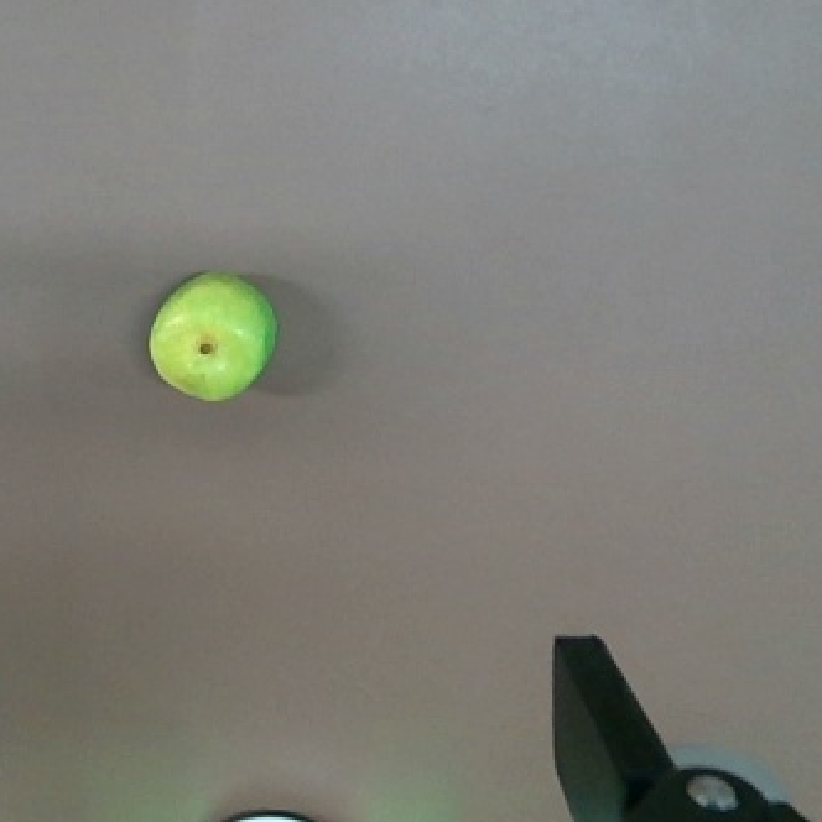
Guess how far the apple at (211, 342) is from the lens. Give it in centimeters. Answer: 59.9
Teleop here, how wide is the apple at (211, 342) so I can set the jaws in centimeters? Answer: 7.5
